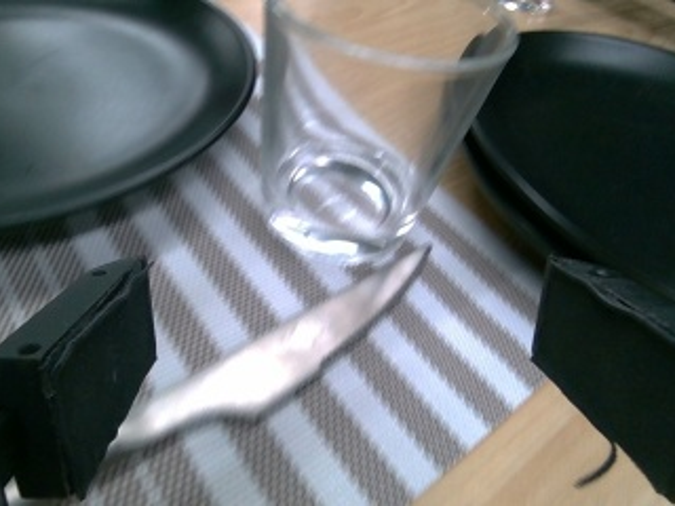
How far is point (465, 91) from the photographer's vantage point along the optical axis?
12.1cm

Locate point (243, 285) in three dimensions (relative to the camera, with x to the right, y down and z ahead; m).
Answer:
(-0.034, 0.012, 0.162)

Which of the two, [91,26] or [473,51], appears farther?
[91,26]

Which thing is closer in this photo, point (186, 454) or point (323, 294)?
point (186, 454)

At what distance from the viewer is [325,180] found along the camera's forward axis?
144mm

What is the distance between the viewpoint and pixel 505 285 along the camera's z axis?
0.187 metres

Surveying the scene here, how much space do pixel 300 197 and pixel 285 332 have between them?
4.5cm

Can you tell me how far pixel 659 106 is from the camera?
0.894 feet

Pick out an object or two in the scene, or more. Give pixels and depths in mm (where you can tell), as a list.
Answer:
- thin silver knife (279,353): 146 mm
- clear glass tumbler (374,135)

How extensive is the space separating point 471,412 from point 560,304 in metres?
0.071

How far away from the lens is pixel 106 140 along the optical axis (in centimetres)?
18.9

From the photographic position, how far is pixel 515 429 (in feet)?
0.486

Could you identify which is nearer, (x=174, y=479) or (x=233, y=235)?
(x=174, y=479)

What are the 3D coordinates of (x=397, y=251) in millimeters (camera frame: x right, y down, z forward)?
(24, 0, 186)

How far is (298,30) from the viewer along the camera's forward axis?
0.113 meters

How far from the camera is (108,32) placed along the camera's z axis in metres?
0.240

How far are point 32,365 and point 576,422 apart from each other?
6.22 inches

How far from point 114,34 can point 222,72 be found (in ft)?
0.254
